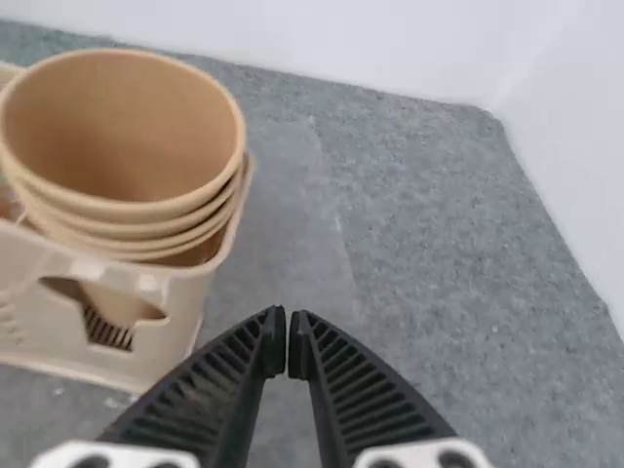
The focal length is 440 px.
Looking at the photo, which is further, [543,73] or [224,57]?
[543,73]

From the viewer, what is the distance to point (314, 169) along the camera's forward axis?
43.4cm

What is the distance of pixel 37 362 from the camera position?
0.817ft

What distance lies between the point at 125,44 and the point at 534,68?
508 millimetres

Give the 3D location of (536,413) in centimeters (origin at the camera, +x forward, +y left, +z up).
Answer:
(35.7, -17.4, -14.5)

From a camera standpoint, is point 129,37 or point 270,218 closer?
point 270,218

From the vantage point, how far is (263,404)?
0.290 m

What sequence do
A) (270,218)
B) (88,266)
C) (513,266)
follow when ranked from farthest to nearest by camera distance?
(513,266) → (270,218) → (88,266)

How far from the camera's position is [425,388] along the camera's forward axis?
0.336 meters

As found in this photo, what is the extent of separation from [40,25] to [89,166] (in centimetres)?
34.0

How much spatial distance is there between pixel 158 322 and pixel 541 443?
312mm

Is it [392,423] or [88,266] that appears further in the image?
[88,266]

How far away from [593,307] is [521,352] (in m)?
0.127

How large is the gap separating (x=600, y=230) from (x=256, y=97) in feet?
1.331

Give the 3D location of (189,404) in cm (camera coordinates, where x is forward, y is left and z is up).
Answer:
(8.7, 2.6, -3.3)

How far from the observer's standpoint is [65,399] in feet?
0.834

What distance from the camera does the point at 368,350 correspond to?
0.346 feet

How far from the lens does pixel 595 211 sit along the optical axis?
0.499 meters

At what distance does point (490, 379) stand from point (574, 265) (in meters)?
0.207

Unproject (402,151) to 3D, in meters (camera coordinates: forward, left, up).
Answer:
(0.505, -0.093, 0.095)

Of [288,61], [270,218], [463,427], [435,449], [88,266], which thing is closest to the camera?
[435,449]

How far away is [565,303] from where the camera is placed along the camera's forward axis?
44.3 cm

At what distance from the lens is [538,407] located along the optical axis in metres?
0.361
